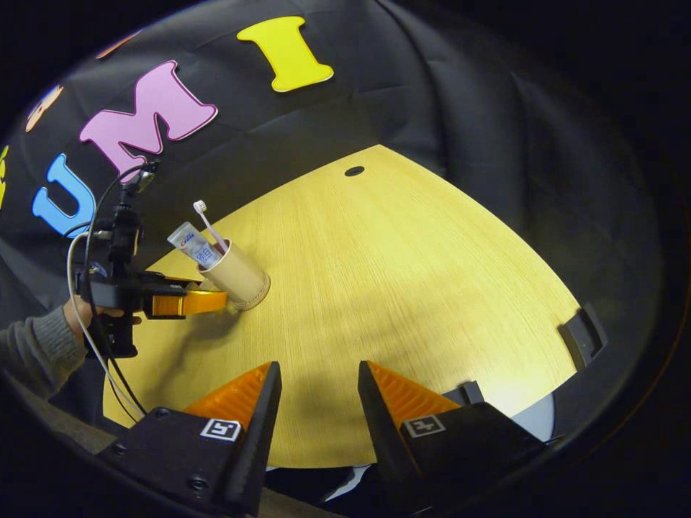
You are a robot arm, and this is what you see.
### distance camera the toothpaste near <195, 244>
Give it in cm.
29.7 cm

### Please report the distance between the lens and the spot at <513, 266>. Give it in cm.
24.6 cm

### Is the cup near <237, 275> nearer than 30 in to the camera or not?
yes

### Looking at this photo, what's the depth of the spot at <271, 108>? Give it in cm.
45.7 cm

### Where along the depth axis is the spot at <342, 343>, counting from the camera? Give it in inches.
10.5 in

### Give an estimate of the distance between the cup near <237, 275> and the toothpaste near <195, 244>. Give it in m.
0.088 m

